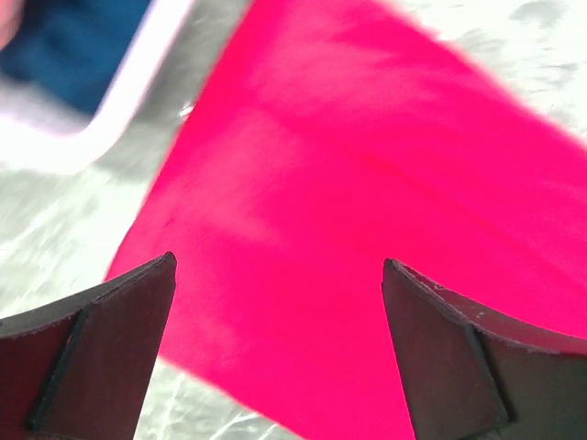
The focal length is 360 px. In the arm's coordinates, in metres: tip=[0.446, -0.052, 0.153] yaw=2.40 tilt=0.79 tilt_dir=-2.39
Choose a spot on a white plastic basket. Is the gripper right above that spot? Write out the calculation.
White plastic basket: pixel (48, 137)
Spot straight below the gripper: (271, 228)
Offset right in the picture ≈ -0.112 m
Offset up in the picture ≈ 0.054 m
Picture right, in the arm's axes = (cos(yaw), sin(yaw)) = (cos(2.40), sin(2.40)) = (-0.737, 0.675)
Picture up, in the arm's axes = (-sin(yaw), cos(yaw)) = (-0.675, -0.737)
Move = offset right * picture right + offset up * picture up = -0.112 * (-0.737, 0.675) + 0.054 * (-0.675, -0.737) = (0.046, -0.115) m
Goal = tip + move = (0.446, -0.052) + (0.046, -0.115) = (0.492, -0.167) m
Length of the move = sqrt(0.046^2 + (-0.115)^2) = 0.124 m
Lined up (within 0.02 m)? 0.124 >= 0.02, so no
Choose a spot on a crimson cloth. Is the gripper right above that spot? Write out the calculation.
Crimson cloth: pixel (343, 144)
Spot straight below the gripper: (271, 228)
Offset right in the picture ≈ 0.055 m
Offset up in the picture ≈ 0.066 m
Picture right, in the arm's axes = (cos(yaw), sin(yaw)) = (cos(2.40), sin(2.40)) = (-0.737, 0.675)
Picture up, in the arm's axes = (-sin(yaw), cos(yaw)) = (-0.675, -0.737)
Move = offset right * picture right + offset up * picture up = 0.055 * (-0.737, 0.675) + 0.066 * (-0.675, -0.737) = (-0.085, -0.012) m
Goal = tip + move = (0.446, -0.052) + (-0.085, -0.012) = (0.361, -0.064) m
Length of the move = sqrt((-0.085)^2 + (-0.012)^2) = 0.086 m
Lined up (within 0.02 m)? 0.086 >= 0.02, so no
